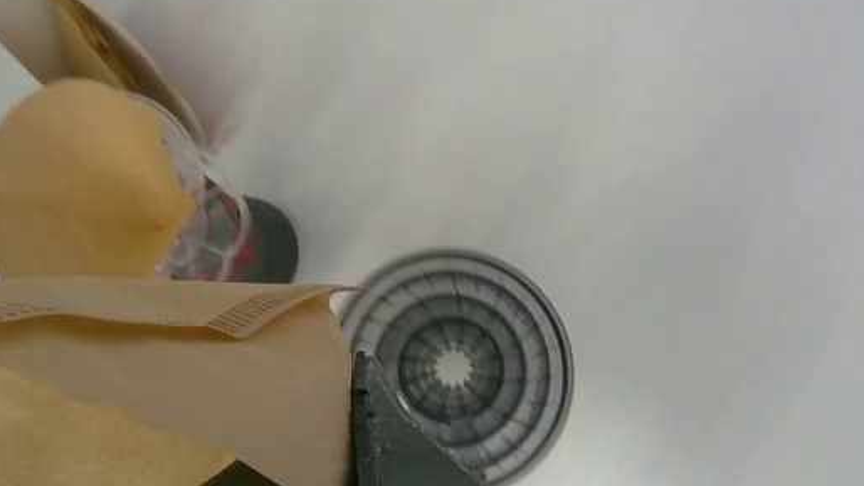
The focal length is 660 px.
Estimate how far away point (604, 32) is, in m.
0.493
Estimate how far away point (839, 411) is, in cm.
44.1
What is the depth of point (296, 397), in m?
0.110
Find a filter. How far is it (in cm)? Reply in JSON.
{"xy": [468, 340], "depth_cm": 32.5}
